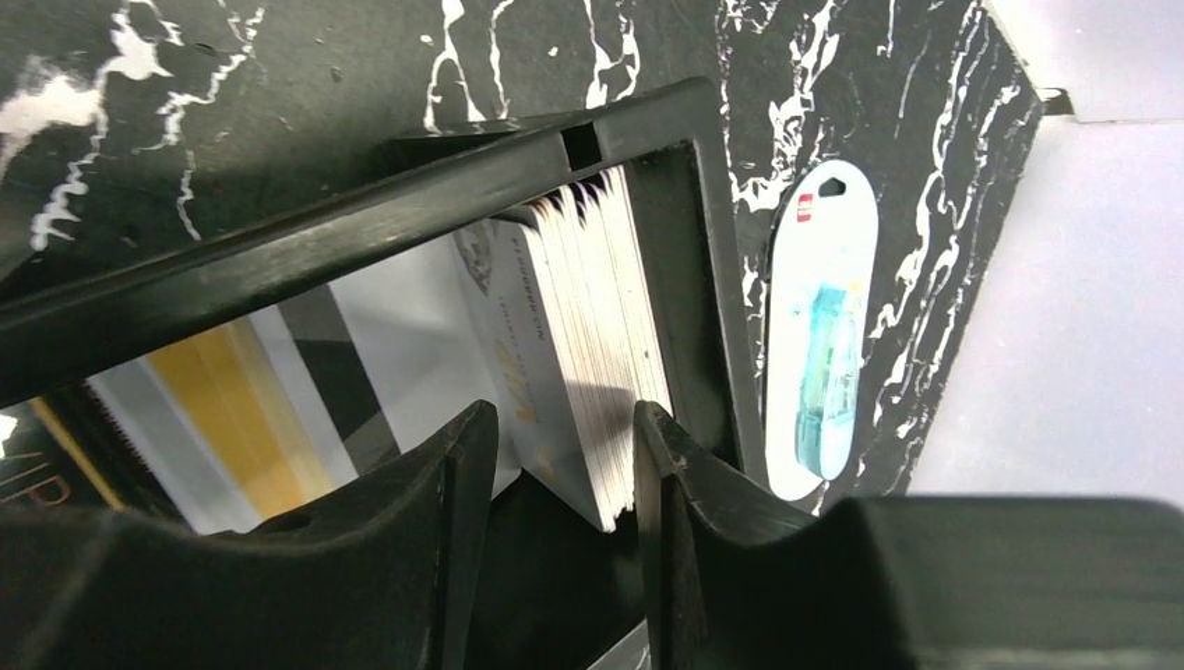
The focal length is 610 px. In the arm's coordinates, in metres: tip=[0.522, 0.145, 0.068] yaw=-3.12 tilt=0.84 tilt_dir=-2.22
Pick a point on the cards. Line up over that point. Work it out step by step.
Cards: at (592, 321)
Where the gripper would land: (561, 412)
Error right in the image ~ 0.001 m
Error up in the image ~ 0.025 m
Image right, in the arm's axes = (cos(yaw), sin(yaw)) = (cos(-3.12), sin(-3.12)) = (-1.000, -0.022)
Image up, in the arm's axes = (-sin(yaw), cos(yaw)) = (0.022, -1.000)
Move = error right * image right + error up * image up = 0.001 * (-1.000, -0.022) + 0.025 * (0.022, -1.000) = (0.000, -0.025) m
Target = tip + move = (0.522, 0.145) + (0.000, -0.025) = (0.522, 0.120) m
Length of the move = sqrt(0.000**2 + (-0.025)**2) = 0.025 m
Lined up before the move (within 0.02 m)? 0.025 >= 0.02, so no
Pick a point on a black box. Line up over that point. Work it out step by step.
Black box: at (349, 210)
Where the gripper would land: (561, 412)
Error right in the image ~ -0.053 m
Error up in the image ~ 0.051 m
Image right, in the arm's axes = (cos(yaw), sin(yaw)) = (cos(-3.12), sin(-3.12)) = (-1.000, -0.022)
Image up, in the arm's axes = (-sin(yaw), cos(yaw)) = (0.022, -1.000)
Move = error right * image right + error up * image up = -0.053 * (-1.000, -0.022) + 0.051 * (0.022, -1.000) = (0.054, -0.050) m
Target = tip + move = (0.522, 0.145) + (0.054, -0.050) = (0.576, 0.095) m
Length of the move = sqrt(0.054**2 + (-0.050)**2) = 0.074 m
Lined up before the move (within 0.02 m)? 0.074 >= 0.02, so no
